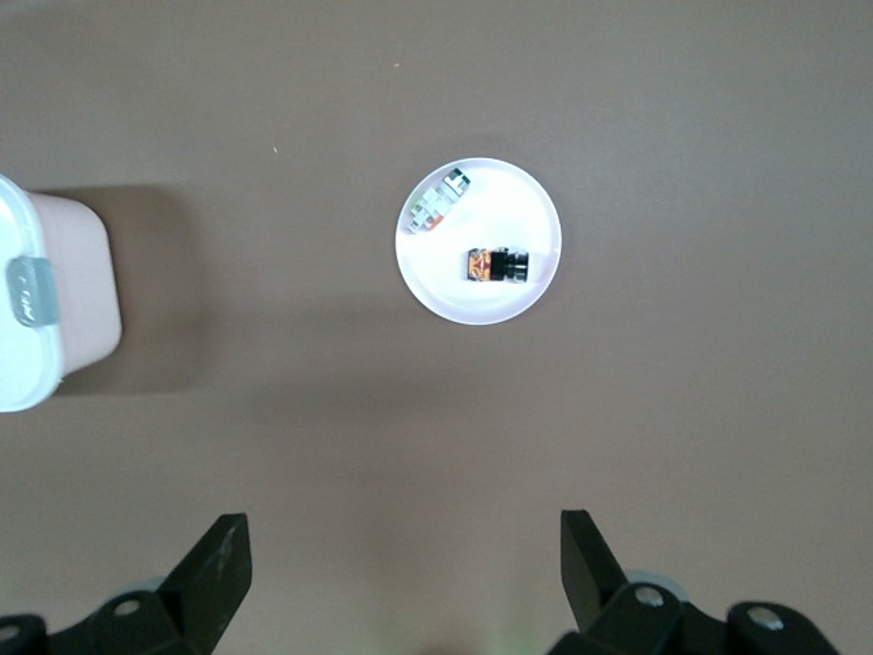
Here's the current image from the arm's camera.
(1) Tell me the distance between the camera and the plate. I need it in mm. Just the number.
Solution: 594
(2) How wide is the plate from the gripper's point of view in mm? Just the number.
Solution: 185
